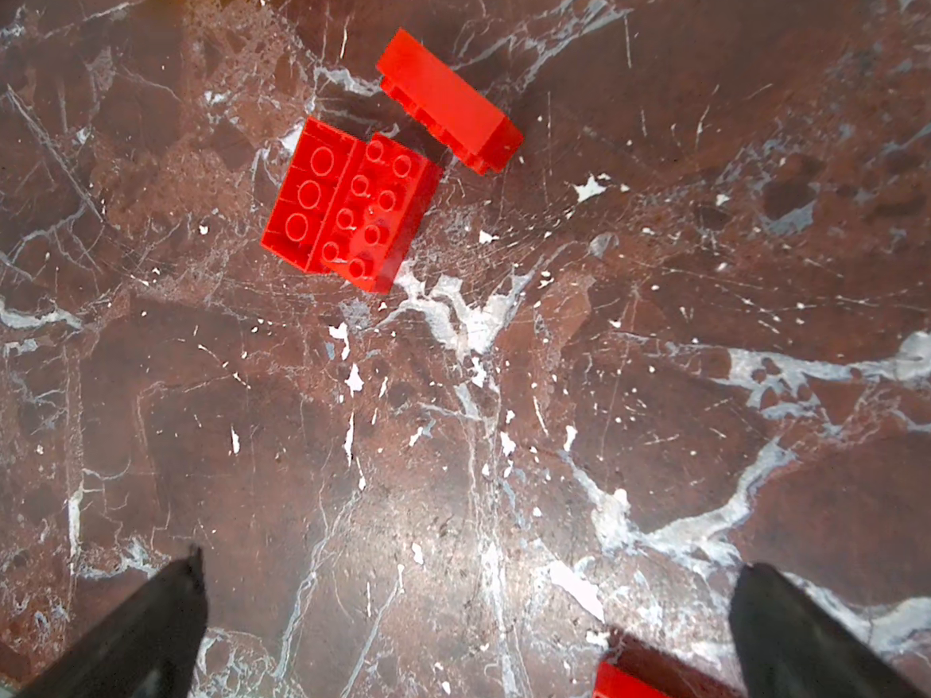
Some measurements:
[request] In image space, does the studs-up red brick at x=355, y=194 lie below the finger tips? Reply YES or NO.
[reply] NO
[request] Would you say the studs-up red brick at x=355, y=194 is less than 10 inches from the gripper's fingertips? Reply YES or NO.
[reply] YES
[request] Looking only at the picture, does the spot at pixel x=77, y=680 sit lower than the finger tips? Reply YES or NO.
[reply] YES
